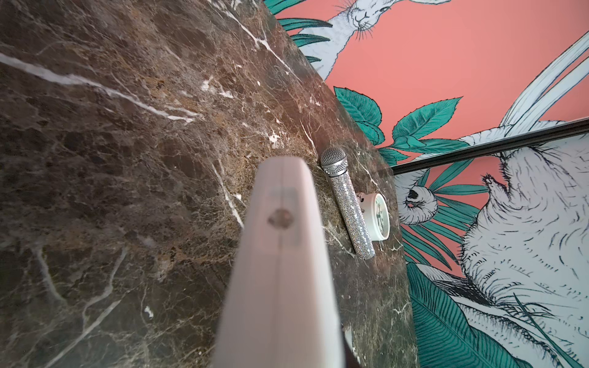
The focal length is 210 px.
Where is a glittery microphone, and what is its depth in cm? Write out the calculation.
Location: (334, 160)
Endpoints: (329, 147), (363, 259)
Size in pixels = sqrt((363 - 329)^2 + (259 - 147)^2) = 117 px
Real size ≈ 23.3 cm
Distance from the camera = focal length * real size / size in pixels = 210 * 23.3 / 117 = 41.8 cm
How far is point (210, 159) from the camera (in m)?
0.230
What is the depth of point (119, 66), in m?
0.180
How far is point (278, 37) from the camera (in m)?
0.391
